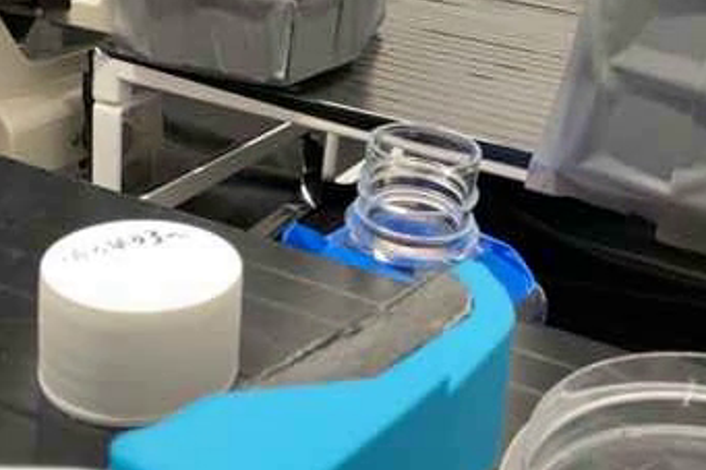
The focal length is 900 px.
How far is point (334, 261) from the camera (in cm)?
23.9
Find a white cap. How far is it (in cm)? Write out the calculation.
Position in the image: (137, 295)
Opposite edges: (40, 324), (239, 324)
Size in the image = 239 - 40 = 199 px
True size ≈ 3.6 cm
Depth = focal length · true size / size in the image = 900 · 3.6 / 199 = 16.3 cm
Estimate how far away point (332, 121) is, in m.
0.375
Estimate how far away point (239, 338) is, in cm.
20.0
